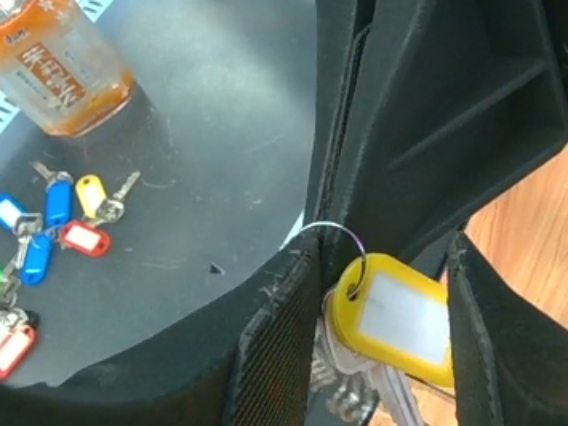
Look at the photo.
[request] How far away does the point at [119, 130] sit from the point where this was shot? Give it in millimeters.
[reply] 701mm.
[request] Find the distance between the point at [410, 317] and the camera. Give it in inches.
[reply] It's roughly 5.9in from the lens.
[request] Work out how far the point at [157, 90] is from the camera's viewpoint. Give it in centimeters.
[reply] 71.1cm from the camera.
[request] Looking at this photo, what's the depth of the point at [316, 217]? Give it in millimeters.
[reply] The point at [316, 217] sits about 156mm away.
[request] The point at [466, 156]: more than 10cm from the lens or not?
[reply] yes
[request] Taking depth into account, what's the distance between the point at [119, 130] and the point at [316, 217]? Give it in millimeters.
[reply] Roughly 575mm in a straight line.
